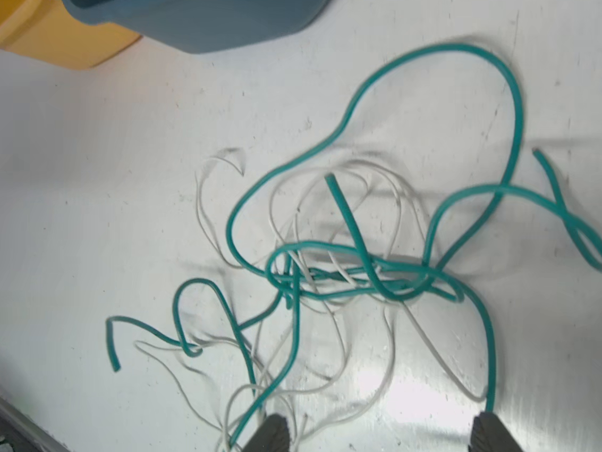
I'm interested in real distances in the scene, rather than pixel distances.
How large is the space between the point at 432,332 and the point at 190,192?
0.198m

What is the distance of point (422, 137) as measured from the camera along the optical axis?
0.494 ft

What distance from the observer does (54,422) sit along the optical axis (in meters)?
0.385

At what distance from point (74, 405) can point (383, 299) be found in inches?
13.37

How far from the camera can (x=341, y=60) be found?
0.617 ft

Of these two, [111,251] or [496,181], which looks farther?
[111,251]

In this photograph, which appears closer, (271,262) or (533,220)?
(533,220)

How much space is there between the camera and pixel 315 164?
19.5 centimetres

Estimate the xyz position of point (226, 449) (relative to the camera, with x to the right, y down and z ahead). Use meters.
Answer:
(-0.042, 0.126, 0.224)

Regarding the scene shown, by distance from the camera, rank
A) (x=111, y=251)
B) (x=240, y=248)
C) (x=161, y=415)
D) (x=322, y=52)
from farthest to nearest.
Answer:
(x=111, y=251), (x=161, y=415), (x=240, y=248), (x=322, y=52)

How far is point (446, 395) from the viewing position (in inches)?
5.35

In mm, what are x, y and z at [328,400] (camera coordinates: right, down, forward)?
(15, 82, 176)

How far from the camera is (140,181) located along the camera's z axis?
323 millimetres

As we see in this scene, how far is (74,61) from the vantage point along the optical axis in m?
0.331

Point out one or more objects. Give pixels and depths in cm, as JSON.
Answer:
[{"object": "knotted core", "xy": [356, 278], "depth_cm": 16.8}]

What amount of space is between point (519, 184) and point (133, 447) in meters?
0.325

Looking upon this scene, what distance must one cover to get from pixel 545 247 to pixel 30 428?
49.9 centimetres

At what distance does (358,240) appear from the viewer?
164 mm
